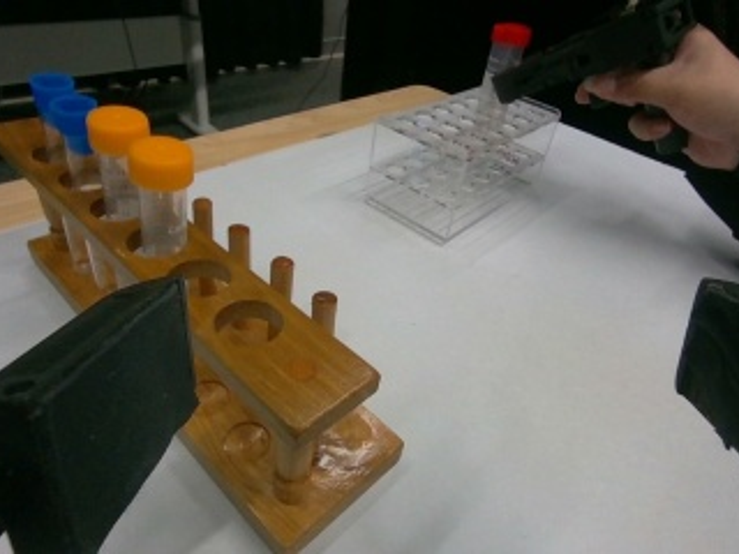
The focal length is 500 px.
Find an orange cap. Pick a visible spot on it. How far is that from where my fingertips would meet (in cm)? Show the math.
Where the fingertips would meet: pixel (430, 311), depth ≈ 11.4 cm
Orange cap: pixel (162, 155), depth ≈ 16.9 cm
Forward = object depth − fingertip depth = 16.9 − 11.4 = 5.5 cm
Right of the fingertips ≈ -8.6 cm
Down from the fingertips ≈ -4.9 cm
Total distance = √(forward² + right² + down²) = √(5.5² + (-8.6)² + (-4.9)²) = 11.3 cm
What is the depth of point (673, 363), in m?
0.311
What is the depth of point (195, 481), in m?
0.211
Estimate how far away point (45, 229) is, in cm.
32.6
